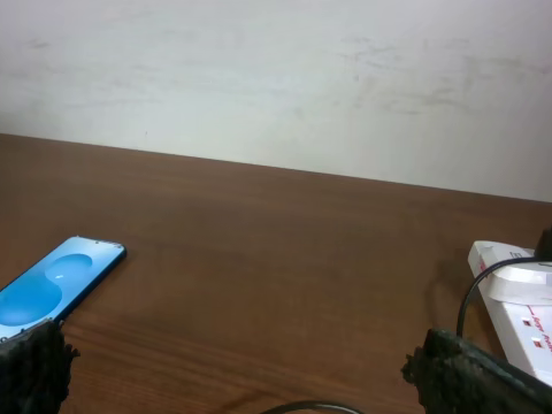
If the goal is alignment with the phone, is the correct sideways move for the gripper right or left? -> Left
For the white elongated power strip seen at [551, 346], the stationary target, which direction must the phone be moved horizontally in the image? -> Right
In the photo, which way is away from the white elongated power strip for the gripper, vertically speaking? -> Up
